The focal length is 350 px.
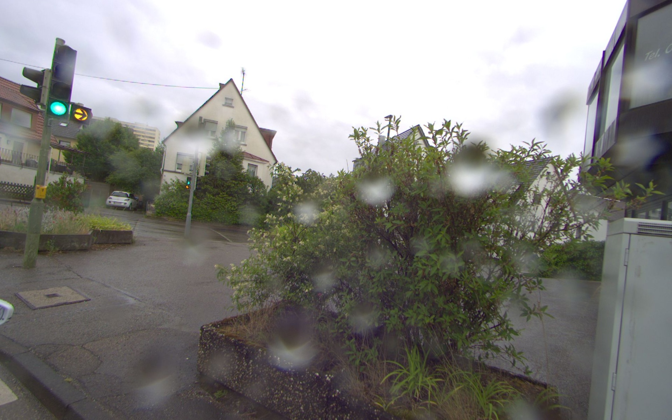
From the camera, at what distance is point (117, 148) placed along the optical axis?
36860 millimetres

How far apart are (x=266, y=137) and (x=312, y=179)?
10549 mm

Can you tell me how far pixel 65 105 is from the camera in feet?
17.5

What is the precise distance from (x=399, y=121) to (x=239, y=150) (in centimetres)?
2543

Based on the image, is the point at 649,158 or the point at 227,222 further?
the point at 227,222

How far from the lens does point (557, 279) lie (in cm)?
229

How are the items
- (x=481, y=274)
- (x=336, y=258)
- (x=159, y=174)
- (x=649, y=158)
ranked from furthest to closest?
(x=159, y=174), (x=649, y=158), (x=336, y=258), (x=481, y=274)

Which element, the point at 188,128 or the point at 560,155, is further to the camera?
the point at 188,128

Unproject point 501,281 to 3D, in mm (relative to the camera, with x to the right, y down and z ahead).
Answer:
(1027, 374, 2163)

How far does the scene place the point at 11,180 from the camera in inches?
937

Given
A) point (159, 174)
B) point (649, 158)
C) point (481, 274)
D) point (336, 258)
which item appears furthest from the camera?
point (159, 174)

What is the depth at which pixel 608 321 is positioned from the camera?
601cm

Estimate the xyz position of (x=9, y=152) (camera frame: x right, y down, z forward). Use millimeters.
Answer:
(-25095, -4973, 26451)

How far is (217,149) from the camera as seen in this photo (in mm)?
24970

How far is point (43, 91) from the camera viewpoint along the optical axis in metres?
5.47

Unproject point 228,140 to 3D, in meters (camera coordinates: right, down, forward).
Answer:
(-7.88, -5.49, 24.96)

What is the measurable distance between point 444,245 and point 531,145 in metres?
1.23

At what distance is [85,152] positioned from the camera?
35.4m

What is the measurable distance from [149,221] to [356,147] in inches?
851

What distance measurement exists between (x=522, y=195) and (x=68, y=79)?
256 inches

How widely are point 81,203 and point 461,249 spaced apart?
30.0ft

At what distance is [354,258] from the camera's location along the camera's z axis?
2.83m
